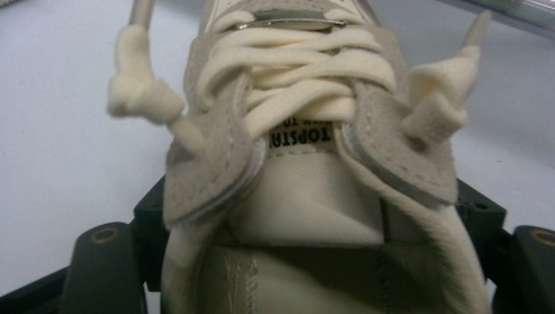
The point at column 128, row 179 from the point at column 113, row 119, distance, in centimetres?
3.0
What's the 3D distance the point at column 486, row 49 to the point at column 73, row 165, in centimetres?
18.6
What's the depth to the point at column 486, row 49, in centimetres?
12.4
The point at column 113, row 119 — depth, in centimetres?
12.6
I'd like the distance from the camera to the point at column 128, row 179. In centimetres, please.
11.7
Which has more distance from the camera: the point at column 73, row 165 or the point at column 261, row 266?
point at column 73, row 165
How far apart, point to point, are the point at column 261, row 266 and the point at column 62, row 90, in centimetres?
13.2
